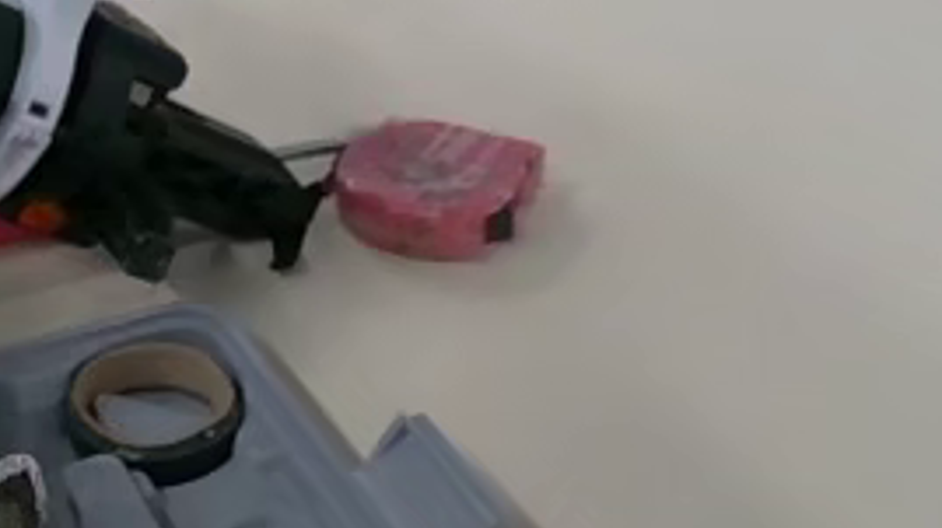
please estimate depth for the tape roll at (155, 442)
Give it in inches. 12.9 in
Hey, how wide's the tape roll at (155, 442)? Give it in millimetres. 42 mm
